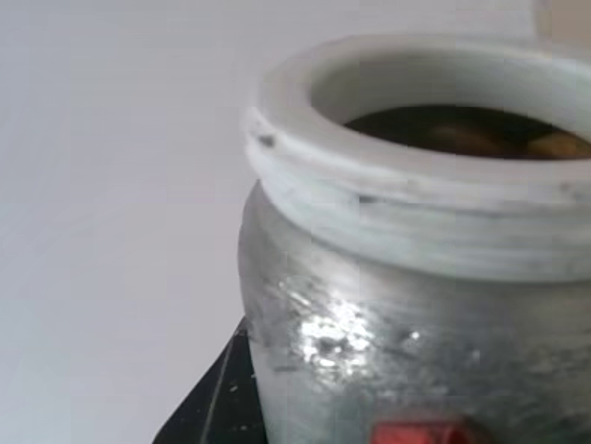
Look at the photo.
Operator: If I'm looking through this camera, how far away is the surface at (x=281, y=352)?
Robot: Depth: 5.7 cm.
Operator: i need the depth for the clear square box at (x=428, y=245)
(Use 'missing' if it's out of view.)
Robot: missing
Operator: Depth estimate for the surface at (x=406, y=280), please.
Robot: The surface at (x=406, y=280) sits about 5.1 cm away.
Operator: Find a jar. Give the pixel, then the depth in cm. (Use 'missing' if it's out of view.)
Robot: (x=480, y=351), 5.1 cm
